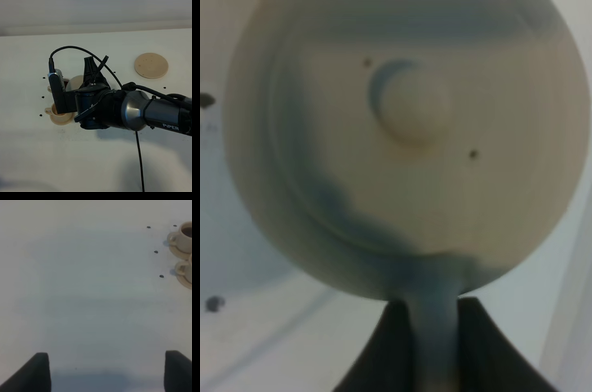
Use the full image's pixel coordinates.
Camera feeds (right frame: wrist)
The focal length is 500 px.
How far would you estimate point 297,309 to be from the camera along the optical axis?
24.0cm

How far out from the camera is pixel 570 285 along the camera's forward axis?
47.8cm

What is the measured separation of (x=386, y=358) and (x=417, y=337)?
0.01m

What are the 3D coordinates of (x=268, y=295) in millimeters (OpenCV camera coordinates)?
(-57, 44, 224)

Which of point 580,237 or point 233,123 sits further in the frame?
point 580,237

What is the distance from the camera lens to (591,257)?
1.553 feet

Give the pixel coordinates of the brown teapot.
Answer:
(408,139)

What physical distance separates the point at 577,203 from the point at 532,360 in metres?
0.16

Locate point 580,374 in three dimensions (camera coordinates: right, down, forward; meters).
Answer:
(0.190, 0.183, 0.509)

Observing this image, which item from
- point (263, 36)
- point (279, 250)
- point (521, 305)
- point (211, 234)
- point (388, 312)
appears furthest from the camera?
point (521, 305)

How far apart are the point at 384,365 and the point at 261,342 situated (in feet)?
0.53

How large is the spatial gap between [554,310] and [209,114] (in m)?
0.40

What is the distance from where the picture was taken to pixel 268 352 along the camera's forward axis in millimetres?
237

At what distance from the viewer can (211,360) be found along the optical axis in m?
0.21

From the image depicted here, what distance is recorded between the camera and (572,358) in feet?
1.68

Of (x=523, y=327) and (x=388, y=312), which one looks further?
(x=523, y=327)

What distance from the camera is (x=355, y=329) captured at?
278 millimetres

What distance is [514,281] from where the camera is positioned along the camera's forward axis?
0.40 metres
